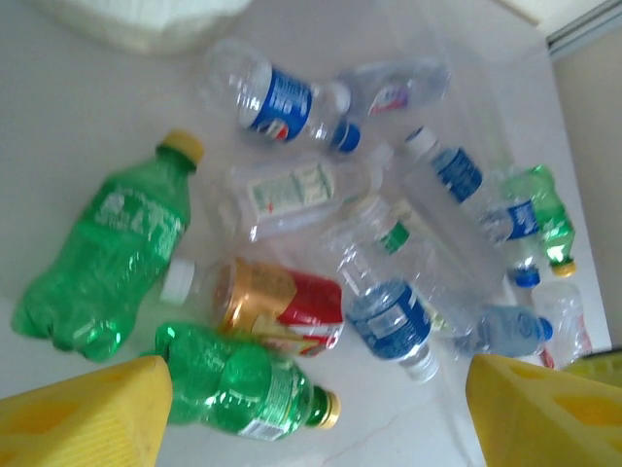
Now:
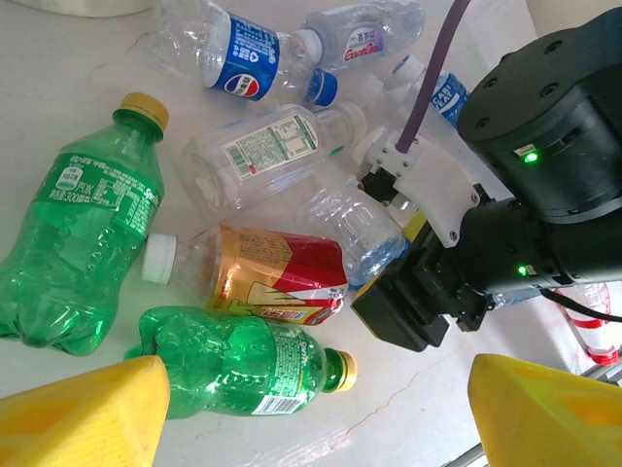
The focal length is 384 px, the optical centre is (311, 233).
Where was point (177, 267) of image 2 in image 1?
[192, 292]
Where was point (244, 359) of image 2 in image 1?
[241, 382]
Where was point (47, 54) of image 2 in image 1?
[106, 86]
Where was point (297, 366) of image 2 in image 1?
[287, 398]
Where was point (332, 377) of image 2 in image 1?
[316, 413]
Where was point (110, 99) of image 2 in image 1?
[155, 131]
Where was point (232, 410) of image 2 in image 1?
[222, 427]
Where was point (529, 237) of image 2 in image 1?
moved
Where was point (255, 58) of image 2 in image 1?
[287, 110]
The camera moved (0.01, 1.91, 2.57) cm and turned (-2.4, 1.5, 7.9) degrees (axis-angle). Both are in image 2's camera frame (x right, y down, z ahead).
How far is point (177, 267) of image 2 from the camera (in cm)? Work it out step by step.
Same point in image 1: (192, 292)
Lens distortion: small
With the camera's turn undone = (192, 292) rotated by (2.4, -1.5, -7.9) degrees = (190, 293)
Parallax in y = 293 - 267 = 26 px
Pixels from centre = 293 - 233 = 60 px
Depth = (focal length * move down - pixels from centre * move ahead) / parallax = (384 * 1.91 - 60 * 2.57) / 26 = (733.44 - 154.2) / 26 = 579.24 / 26 = 22.3 cm
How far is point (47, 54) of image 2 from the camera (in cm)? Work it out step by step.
Same point in image 1: (106, 86)
Lens distortion: small
With the camera's turn undone = (106, 86) rotated by (2.4, -1.5, -7.9) degrees = (69, 96)
Parallax in y = 96 - 54 = 42 px
Pixels from centre = 96 - 233 = -137 px
Depth = (focal length * move down - pixels from centre * move ahead) / parallax = (384 * 1.91 - (-137) * 2.57) / 42 = (733.44 - (-352.09)) / 42 = 1085.53 / 42 = 25.8 cm
